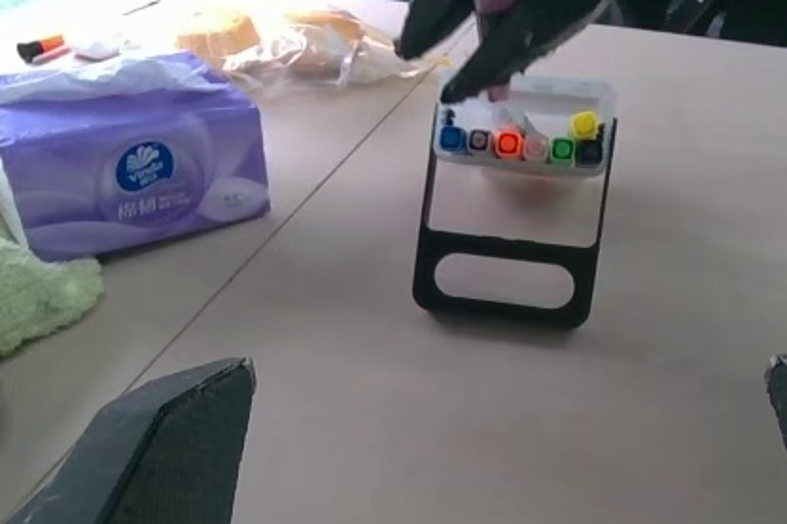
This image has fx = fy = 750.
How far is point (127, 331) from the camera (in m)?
0.320
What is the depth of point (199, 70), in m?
0.361
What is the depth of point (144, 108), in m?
0.328
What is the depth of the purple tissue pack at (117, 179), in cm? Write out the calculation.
Actual span ≈ 8.3 cm
Edges: (102, 63), (127, 247)
Apparent span = sqrt((127 - 102)^2 + (247 - 63)^2) = 186 px
Distance = focal length * actual span / apparent span = 750 * 8.3 / 186 = 33.5 cm
